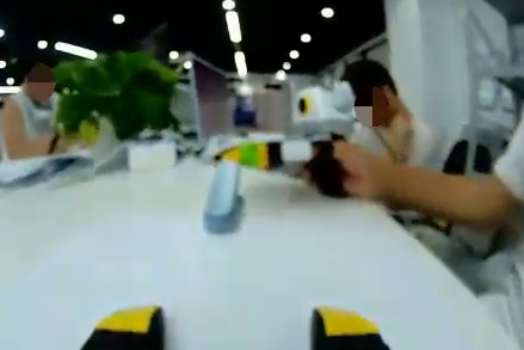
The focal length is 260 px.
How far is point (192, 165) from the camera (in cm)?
52.1
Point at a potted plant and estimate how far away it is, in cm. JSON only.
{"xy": [118, 93], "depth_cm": 40.4}
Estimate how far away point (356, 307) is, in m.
0.13
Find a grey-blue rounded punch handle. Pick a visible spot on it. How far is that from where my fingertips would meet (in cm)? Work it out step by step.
Where the fingertips would meet: pixel (241, 292), depth ≈ 12.4 cm
Grey-blue rounded punch handle: pixel (224, 207), depth ≈ 19.6 cm
Ahead = object depth - fingertip depth = 19.6 - 12.4 = 7.2 cm
Right of the fingertips ≈ -1.4 cm
Down from the fingertips ≈ -4.0 cm
Straight-line distance = sqrt(ahead^2 + right^2 + down^2) = sqrt(7.2^2 + (-1.4)^2 + (-4.0)^2) = 8.4 cm
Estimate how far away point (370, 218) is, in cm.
26.1
